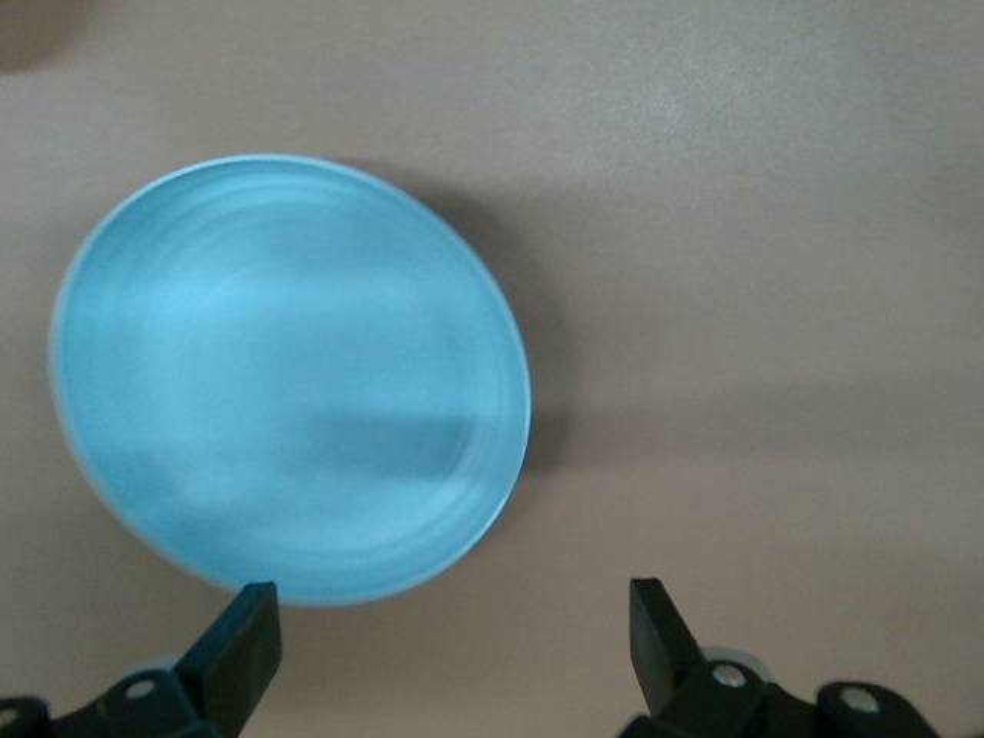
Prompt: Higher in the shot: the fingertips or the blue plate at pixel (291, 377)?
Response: the blue plate at pixel (291, 377)

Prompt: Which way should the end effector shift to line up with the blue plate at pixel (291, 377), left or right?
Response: left

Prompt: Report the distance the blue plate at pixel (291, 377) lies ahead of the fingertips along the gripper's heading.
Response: around 11cm

